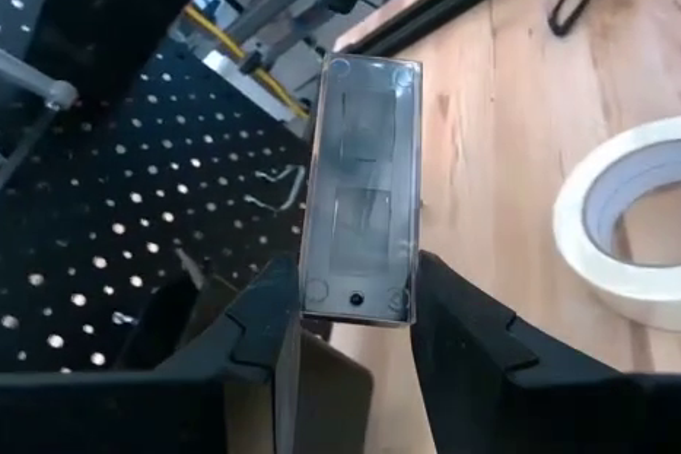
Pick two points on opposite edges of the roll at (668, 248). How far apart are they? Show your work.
Actual span ≈ 11.8 cm
Endpoints: (668, 118), (668, 329)
Span in the image = 329 − 118 = 211 px
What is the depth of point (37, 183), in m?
0.275
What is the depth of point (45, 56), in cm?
26.9
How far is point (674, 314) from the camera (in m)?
0.227
